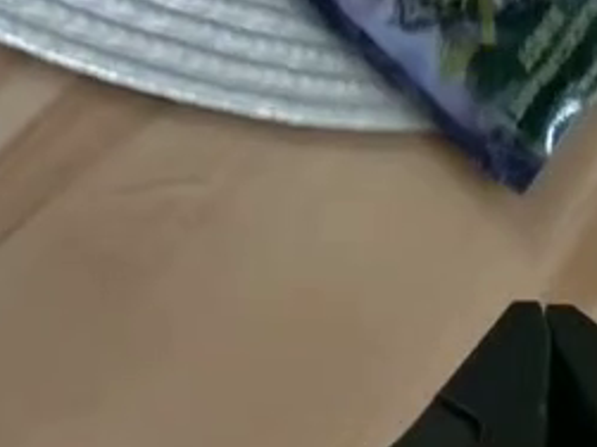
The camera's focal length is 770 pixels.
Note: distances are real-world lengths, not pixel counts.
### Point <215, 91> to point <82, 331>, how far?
approximately 0.051 m

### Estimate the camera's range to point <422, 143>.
approximately 0.166 m

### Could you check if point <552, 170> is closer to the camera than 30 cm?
yes

